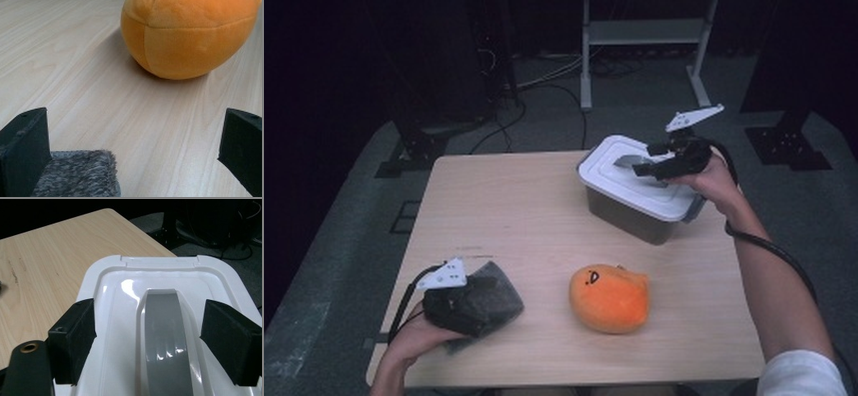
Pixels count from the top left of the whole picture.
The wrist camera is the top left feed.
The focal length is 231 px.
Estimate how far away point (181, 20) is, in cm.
18.7
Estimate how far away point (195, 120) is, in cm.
22.7
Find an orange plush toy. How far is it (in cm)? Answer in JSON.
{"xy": [189, 25], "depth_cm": 18.9}
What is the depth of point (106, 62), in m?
0.26
